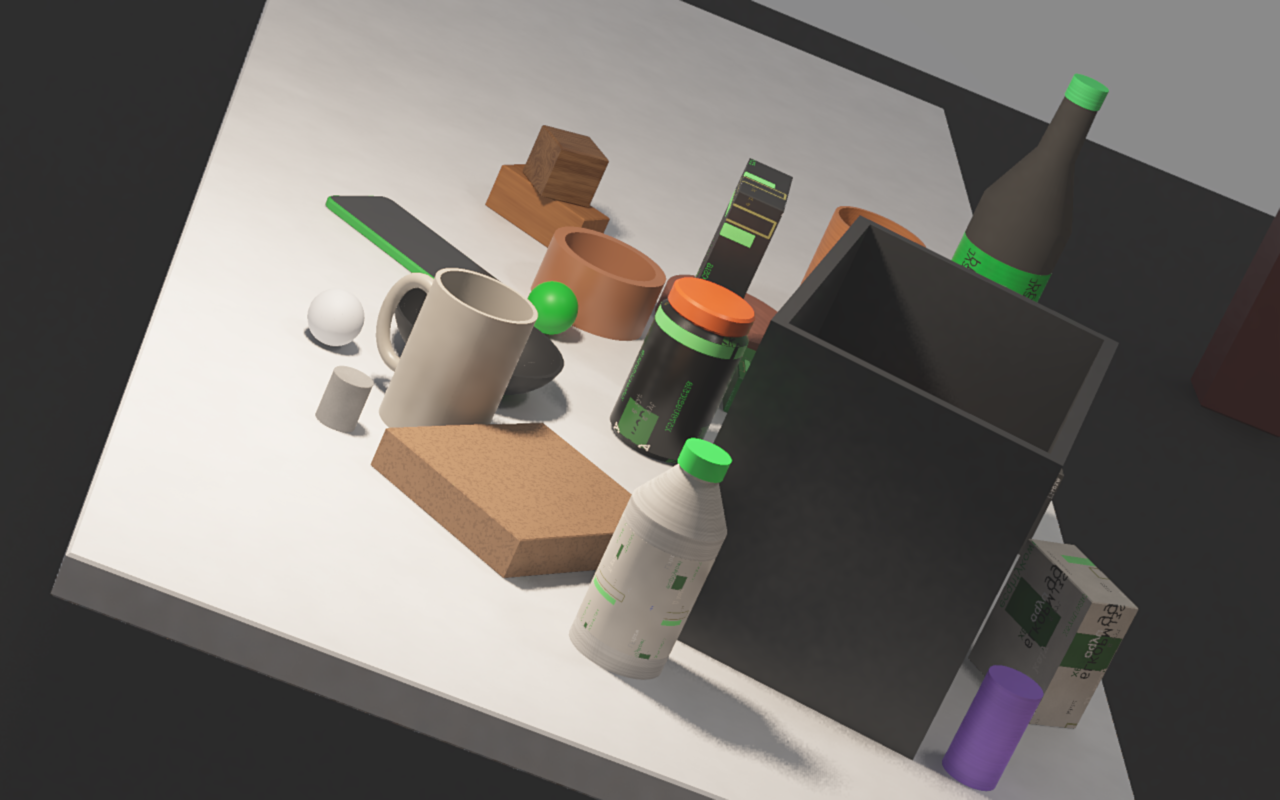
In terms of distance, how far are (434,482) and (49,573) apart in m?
1.47

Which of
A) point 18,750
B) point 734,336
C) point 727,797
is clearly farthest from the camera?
point 18,750

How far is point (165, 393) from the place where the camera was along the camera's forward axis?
7.352ft

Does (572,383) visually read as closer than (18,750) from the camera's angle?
Yes

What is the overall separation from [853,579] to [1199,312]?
13.851 ft

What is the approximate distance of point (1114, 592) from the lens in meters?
2.33

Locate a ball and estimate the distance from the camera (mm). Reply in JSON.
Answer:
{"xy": [335, 317], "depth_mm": 2401}

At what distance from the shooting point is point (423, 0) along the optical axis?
128.99 inches

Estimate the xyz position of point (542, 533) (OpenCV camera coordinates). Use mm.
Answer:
(-62, 85, 2211)

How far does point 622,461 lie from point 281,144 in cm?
47.3

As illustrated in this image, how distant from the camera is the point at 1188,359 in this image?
601.0 cm

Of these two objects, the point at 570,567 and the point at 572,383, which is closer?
the point at 570,567

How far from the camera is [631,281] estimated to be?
2.65 meters

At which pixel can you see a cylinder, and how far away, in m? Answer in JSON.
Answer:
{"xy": [344, 399], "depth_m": 2.290}

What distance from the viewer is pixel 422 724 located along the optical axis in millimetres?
2031

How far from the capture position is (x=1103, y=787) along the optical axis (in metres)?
2.29

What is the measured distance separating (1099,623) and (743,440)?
302mm

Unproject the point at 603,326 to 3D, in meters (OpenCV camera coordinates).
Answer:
(-0.028, -0.056, 2.658)

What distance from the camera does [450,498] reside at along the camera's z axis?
2.23 meters
